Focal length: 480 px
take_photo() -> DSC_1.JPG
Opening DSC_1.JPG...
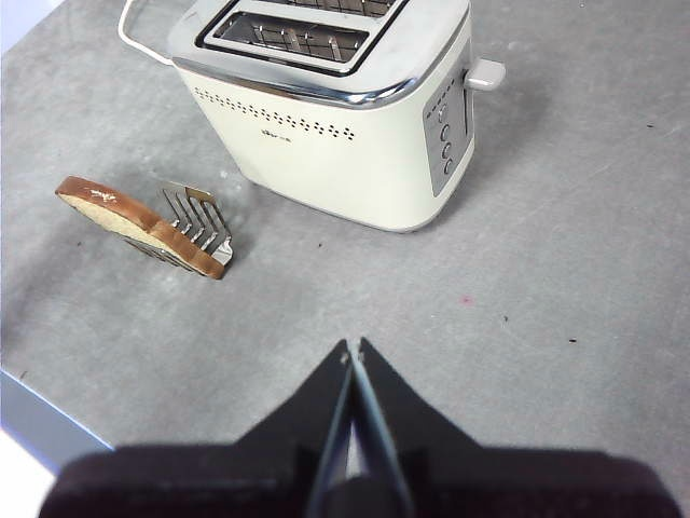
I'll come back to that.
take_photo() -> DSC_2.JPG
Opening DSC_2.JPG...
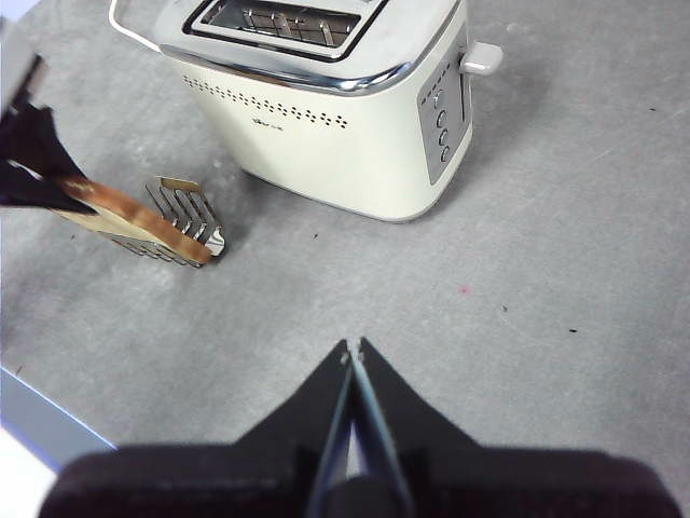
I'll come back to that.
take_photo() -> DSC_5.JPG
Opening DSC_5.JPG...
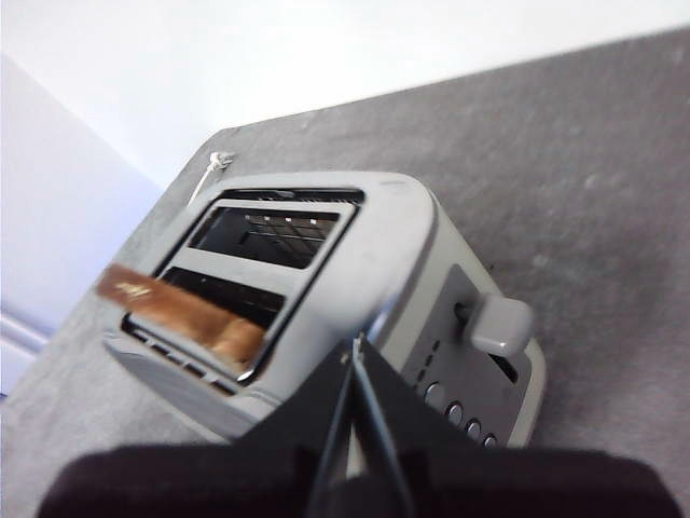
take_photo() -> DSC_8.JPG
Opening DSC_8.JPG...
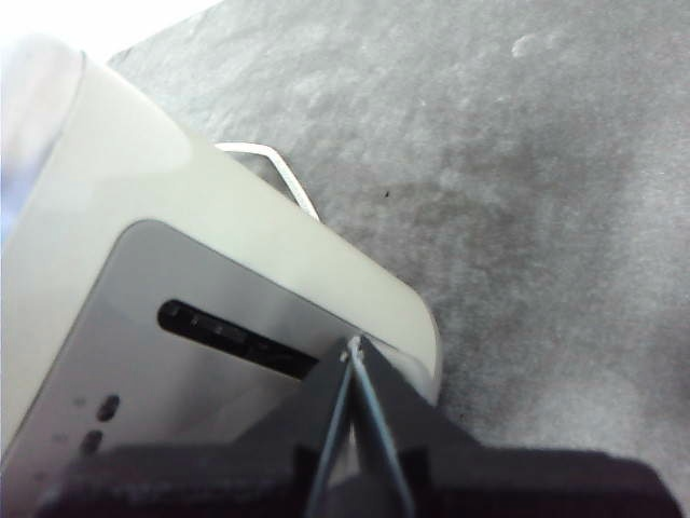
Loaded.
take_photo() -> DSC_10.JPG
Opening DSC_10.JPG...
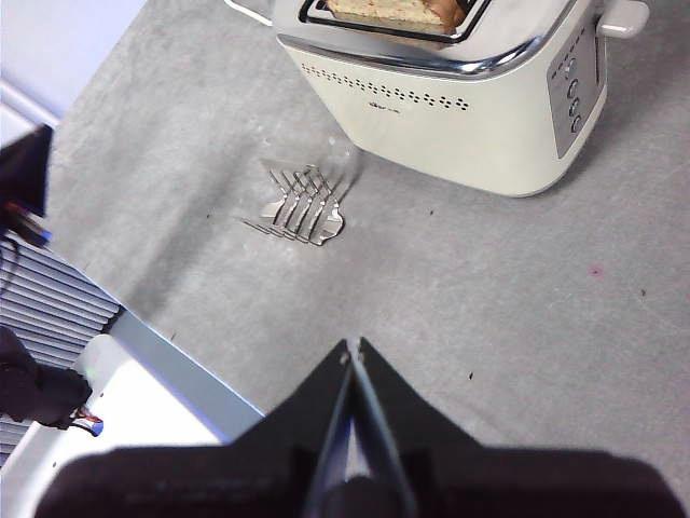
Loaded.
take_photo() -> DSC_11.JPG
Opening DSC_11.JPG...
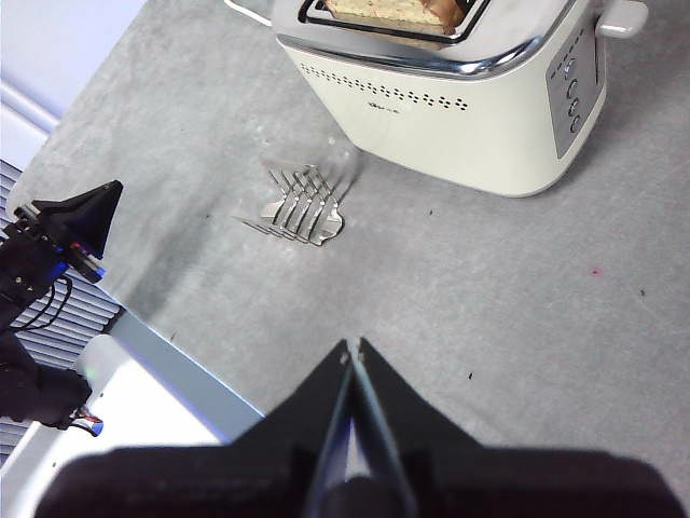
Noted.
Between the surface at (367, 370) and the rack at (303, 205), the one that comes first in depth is the surface at (367, 370).
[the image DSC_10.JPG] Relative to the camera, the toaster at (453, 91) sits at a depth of 32.6 centimeters.
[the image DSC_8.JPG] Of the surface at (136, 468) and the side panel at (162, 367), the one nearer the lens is the surface at (136, 468).
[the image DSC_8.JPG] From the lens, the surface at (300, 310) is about 12.8 centimeters away.
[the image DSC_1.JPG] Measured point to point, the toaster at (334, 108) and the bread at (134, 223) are 18.0 centimeters apart.
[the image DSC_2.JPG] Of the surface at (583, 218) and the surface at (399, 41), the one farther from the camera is the surface at (583, 218).
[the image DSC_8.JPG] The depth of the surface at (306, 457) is 6.7 centimeters.
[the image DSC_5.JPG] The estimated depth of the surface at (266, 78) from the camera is 79.2 centimeters.
